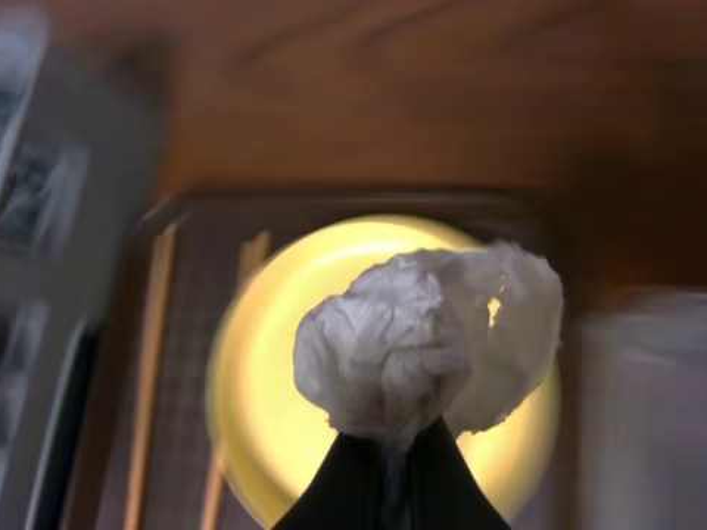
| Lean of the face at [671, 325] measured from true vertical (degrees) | 84° |
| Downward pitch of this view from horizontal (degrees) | 69° |
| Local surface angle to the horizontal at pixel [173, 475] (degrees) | 1° |
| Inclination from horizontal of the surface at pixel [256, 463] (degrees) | 38° |
